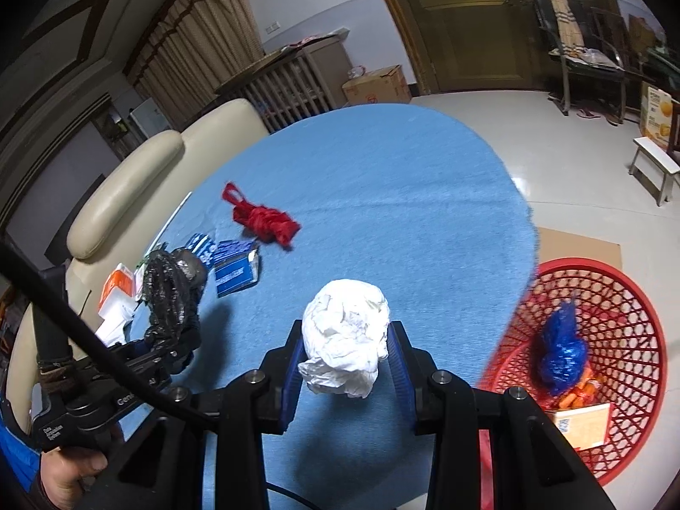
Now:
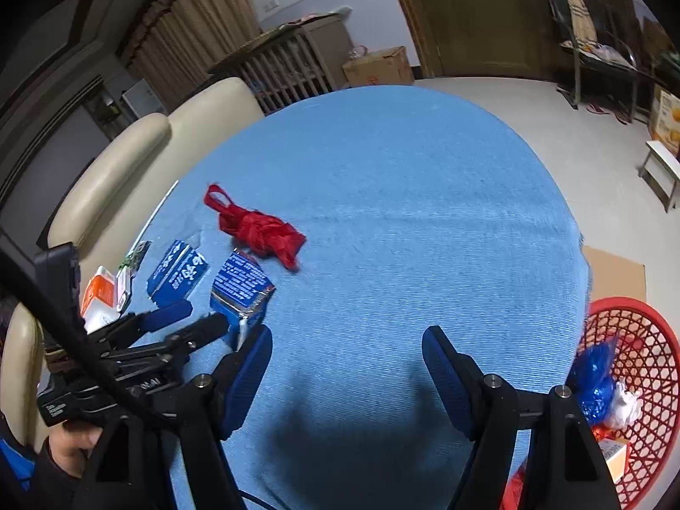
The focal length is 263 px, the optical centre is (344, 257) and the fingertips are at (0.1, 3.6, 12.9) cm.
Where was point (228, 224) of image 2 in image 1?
[240, 215]
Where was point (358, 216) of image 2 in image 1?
[343, 206]
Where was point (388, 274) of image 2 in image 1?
[362, 243]
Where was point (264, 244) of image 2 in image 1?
[267, 229]
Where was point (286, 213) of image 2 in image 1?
[287, 208]
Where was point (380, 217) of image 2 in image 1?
[359, 205]
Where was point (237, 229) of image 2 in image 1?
[247, 218]
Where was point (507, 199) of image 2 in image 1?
[460, 183]
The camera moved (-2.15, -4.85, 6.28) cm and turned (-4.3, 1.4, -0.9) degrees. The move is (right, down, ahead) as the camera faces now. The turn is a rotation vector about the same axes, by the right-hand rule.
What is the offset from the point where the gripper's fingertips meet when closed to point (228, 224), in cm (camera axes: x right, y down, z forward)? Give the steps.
In image 1: (240, 215)
Lens distortion: small
Without the rotation = (240, 215) rotated by (4.3, -1.4, 0.9) degrees = (232, 192)
Parallax in y = 192 − 224 = -32 px
Pixels from centre = 192 − 257 = -65 px
Depth = (focal length × move down − pixels from centre × move ahead) / parallax = (263 × (-4.85) − (-65) × 6.28) / (-32) = (-1275.55 − (-408.2)) / (-32) = -867.35 / (-32) = 27.1 cm
Right of the camera ≈ -13.0 cm
Down from the camera ≈ -3.8 cm
From the fingertips = (right, down, depth) − fingertips = (-13.0, -3.8, 27.1) − (0.1, 3.6, 12.9) = (-13.1, -7.4, 14.2) cm
Between the fingers? no
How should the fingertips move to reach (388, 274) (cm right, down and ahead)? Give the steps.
In image 1: (362, 243)
Lens distortion: small
Without the rotation = (362, 243) rotated by (4.3, -1.4, 0.9) degrees = (356, 223)
Parallax in y = 223 − 274 = -51 px
Pixels from centre = 223 − 257 = -34 px
Depth = (focal length × move down − pixels from centre × move ahead) / parallax = (263 × (-4.85) − (-34) × 6.28) / (-51) = (-1275.55 − (-213.52)) / (-51) = -1062.03 / (-51) = 20.8 cm
Right of the camera = (x − centre x) × depth / focal length = (388 − 344) × 20.8 / 263 = 3.5 cm
Down from the camera = (y − centre y) × depth / focal length = (274 − 257) × 20.8 / 263 = 1.3 cm
From the fingertips = (right, down, depth) − fingertips = (3.5, 1.3, 20.8) − (0.1, 3.6, 12.9) = (3.4, -2.3, 7.9) cm
Between the fingers? no
